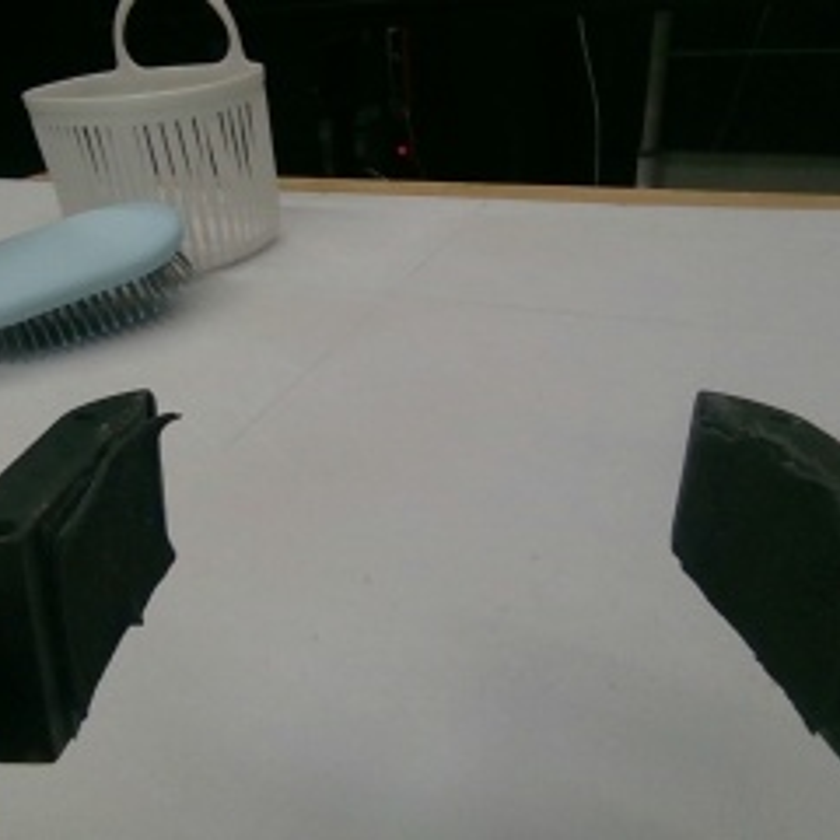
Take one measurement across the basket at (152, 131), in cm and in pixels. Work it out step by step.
Physical size ≈ 11.8 cm
Edge pixels: (42, 150), (268, 122)
Size in pixels = √((268 - 42)² + (150 - 122)²) = 228 px
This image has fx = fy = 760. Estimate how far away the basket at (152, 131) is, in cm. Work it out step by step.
Depth = focal length × physical size / size in pixels = 760 × 11.8 / 228 = 39.3 cm
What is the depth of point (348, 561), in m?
0.211
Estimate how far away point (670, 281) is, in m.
0.342
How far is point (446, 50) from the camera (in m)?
1.783
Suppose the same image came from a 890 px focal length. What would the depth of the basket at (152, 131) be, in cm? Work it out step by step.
Depth = focal length × physical size / size in pixels = 890 × 11.8 / 228 = 46.1 cm
